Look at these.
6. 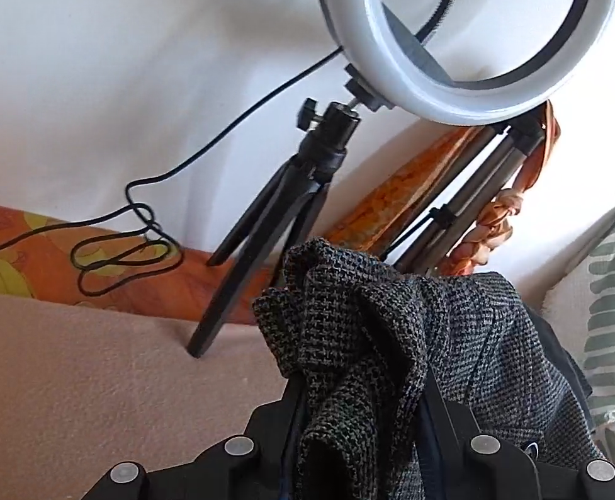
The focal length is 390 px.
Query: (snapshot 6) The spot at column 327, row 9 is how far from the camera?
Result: Approx. 18.1 cm.
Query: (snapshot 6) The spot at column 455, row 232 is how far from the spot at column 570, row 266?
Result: Approx. 57.0 cm.
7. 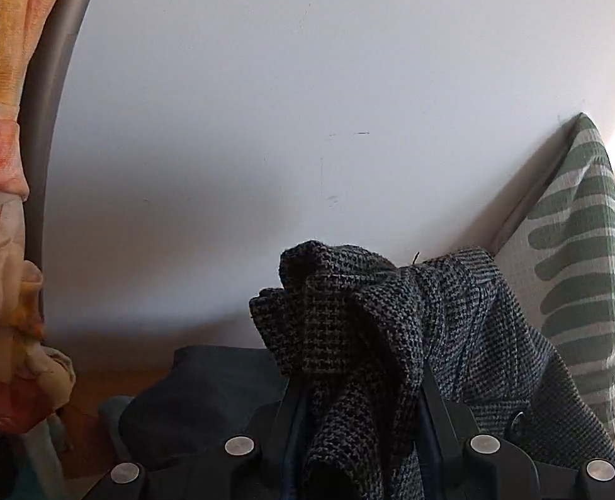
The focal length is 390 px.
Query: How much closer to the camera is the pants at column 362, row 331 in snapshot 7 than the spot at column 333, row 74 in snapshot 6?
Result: 18.8 cm.
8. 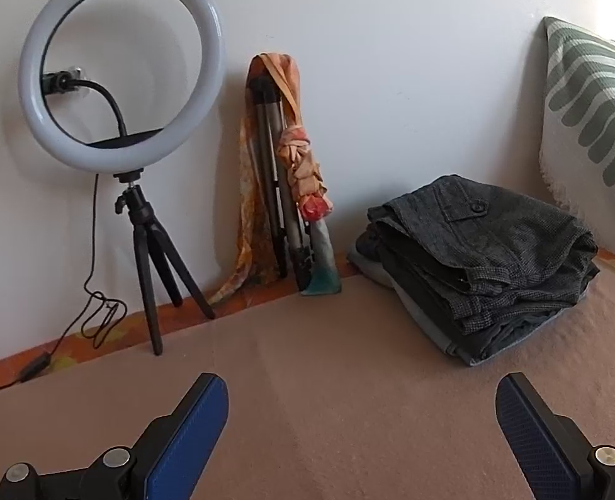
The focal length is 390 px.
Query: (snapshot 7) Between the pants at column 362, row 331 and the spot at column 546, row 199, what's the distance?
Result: Approx. 42.8 cm.
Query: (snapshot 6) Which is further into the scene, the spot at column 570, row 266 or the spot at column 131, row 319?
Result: The spot at column 570, row 266.
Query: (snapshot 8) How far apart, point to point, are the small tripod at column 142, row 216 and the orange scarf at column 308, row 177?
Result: Approx. 20.9 cm.
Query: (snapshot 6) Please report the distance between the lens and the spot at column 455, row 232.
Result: Approx. 37.5 cm.
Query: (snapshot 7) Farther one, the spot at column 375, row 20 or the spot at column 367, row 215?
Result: The spot at column 367, row 215.
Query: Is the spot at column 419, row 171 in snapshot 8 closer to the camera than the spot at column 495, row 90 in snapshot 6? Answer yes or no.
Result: No.
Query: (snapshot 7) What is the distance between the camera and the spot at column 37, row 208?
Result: Approx. 17.0 cm.
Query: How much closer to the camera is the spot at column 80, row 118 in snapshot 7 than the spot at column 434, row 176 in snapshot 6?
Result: 20.9 cm.
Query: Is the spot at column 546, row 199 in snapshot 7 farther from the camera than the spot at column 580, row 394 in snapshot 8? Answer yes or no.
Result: Yes.
